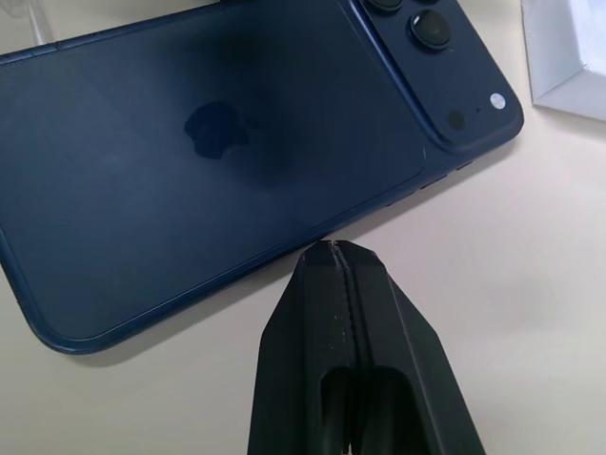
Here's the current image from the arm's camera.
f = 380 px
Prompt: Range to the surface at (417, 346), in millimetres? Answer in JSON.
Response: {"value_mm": 63}

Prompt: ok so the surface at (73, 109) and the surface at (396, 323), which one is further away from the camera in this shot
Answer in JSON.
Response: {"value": "surface at (73, 109)"}

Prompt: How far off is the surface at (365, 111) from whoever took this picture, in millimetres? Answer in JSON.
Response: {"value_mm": 117}

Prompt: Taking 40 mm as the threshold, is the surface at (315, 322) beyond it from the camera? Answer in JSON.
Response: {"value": true}

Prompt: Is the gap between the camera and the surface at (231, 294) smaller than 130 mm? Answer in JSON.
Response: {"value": true}

